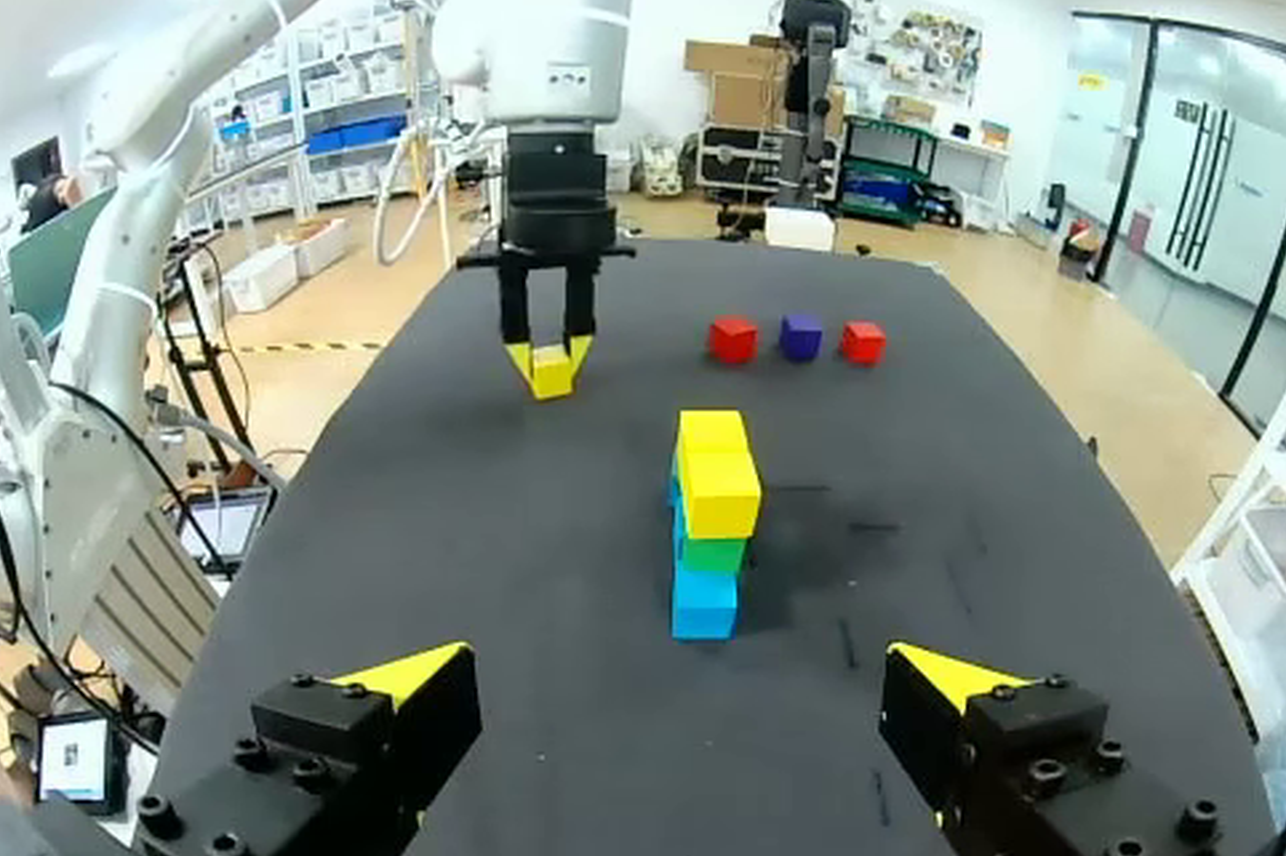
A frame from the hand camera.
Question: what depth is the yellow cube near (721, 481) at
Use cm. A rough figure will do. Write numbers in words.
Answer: twenty-five centimetres

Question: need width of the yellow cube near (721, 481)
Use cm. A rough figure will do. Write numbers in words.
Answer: three centimetres

